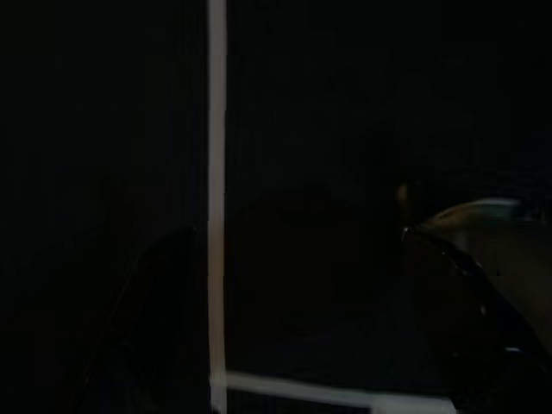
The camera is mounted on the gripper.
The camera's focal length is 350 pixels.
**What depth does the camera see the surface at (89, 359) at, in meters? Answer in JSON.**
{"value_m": 0.06}

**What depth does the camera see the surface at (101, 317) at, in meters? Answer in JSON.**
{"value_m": 0.07}

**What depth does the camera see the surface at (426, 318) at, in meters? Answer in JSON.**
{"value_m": 0.09}

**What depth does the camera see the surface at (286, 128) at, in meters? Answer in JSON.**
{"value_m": 0.55}

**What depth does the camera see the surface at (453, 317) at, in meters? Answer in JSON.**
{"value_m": 0.08}

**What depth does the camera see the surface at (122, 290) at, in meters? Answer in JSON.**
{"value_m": 0.07}

